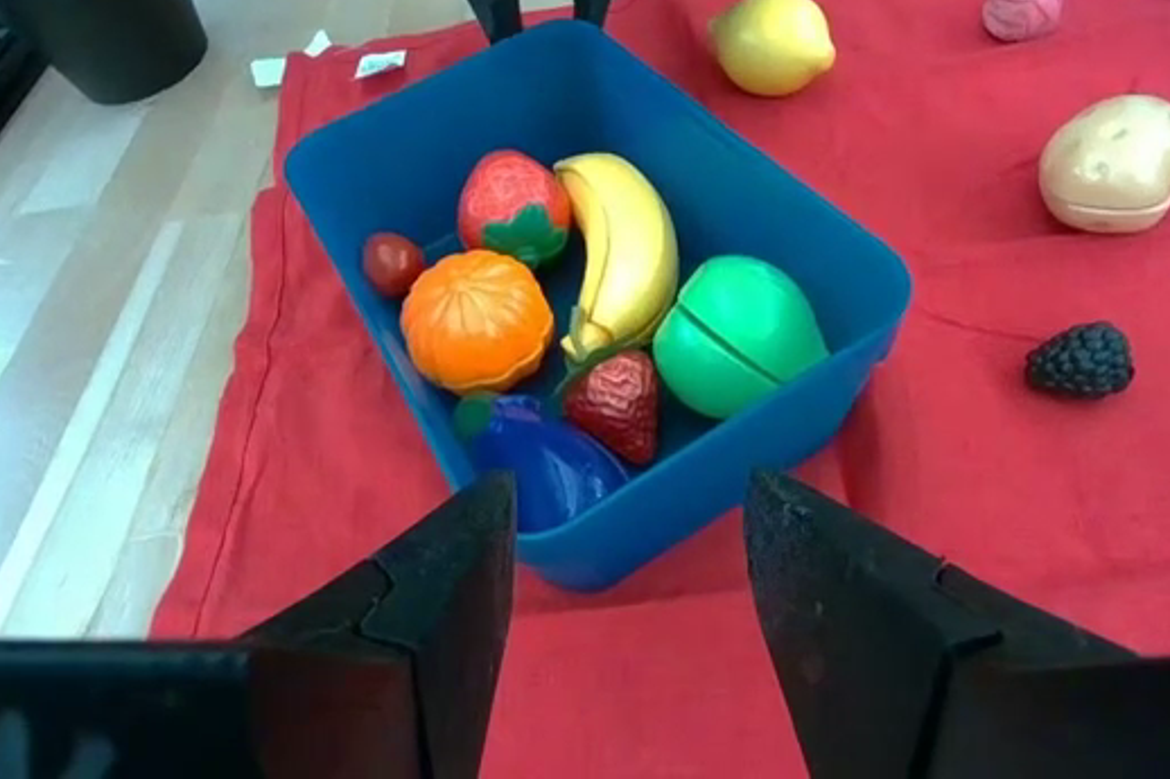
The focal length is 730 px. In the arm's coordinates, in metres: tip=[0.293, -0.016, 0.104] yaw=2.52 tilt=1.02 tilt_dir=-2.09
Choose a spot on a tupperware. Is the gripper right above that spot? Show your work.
Tupperware: pixel (371, 159)
Spot straight below the gripper: (674, 702)
Gap right in the picture ≈ -0.095 m
Gap up in the picture ≈ 0.184 m
Picture right, in the arm's axes = (cos(yaw), sin(yaw)) = (cos(2.52), sin(2.52)) = (-0.813, 0.582)
Picture up, in the arm's axes = (-sin(yaw), cos(yaw)) = (-0.582, -0.813)
Move = gap right × picture right + gap up × picture up = -0.095 × (-0.813, 0.582) + 0.184 × (-0.582, -0.813) = (-0.030, -0.205) m
Goal = tip + move = (0.293, -0.016) + (-0.030, -0.205) = (0.263, -0.221) m
Distance to move = √((-0.030)² + (-0.205)²) = 0.207 m
Lined up (within 0.02 m)? 0.207 ≥ 0.02, so no
